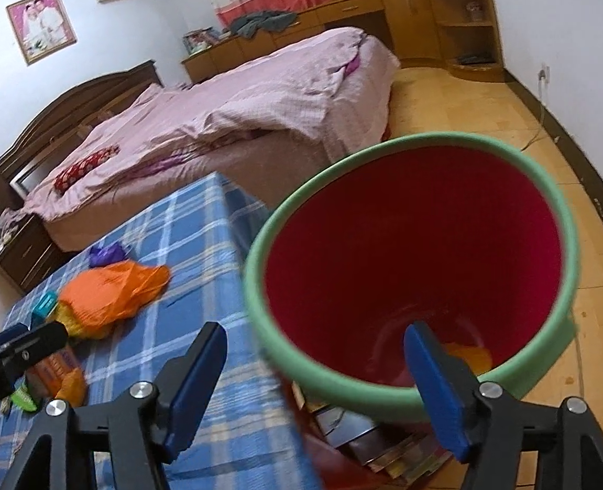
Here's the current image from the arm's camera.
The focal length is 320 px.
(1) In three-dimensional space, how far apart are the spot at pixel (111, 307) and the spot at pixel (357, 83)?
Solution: 1115 mm
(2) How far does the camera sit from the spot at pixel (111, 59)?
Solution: 2266 mm
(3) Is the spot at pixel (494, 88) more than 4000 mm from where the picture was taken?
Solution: No
